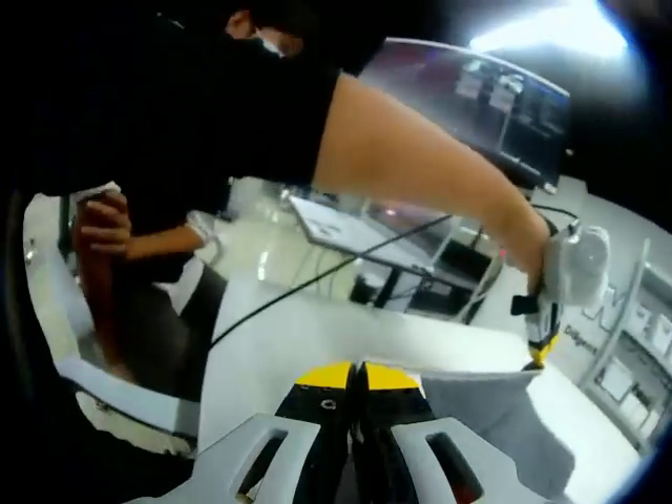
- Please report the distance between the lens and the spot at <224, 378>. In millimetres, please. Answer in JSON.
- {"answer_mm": 156}
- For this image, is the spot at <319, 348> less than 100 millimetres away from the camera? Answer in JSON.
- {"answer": false}
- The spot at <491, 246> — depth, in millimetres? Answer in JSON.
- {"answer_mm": 3146}
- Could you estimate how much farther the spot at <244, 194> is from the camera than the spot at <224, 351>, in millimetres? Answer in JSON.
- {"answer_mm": 3047}
